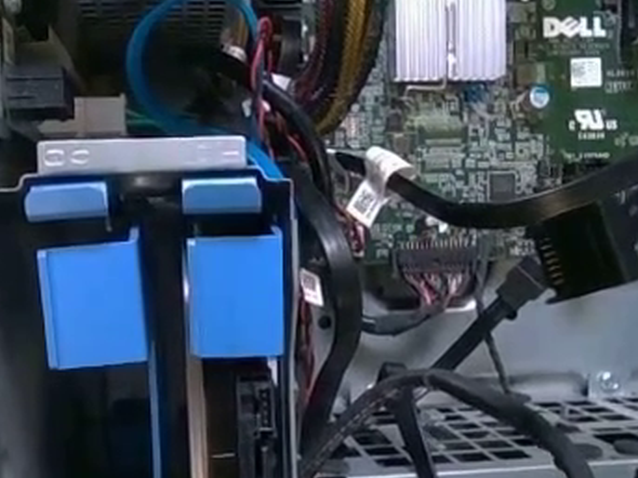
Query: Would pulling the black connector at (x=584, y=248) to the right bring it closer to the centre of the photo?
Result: No
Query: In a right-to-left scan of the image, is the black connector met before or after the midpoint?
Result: Before
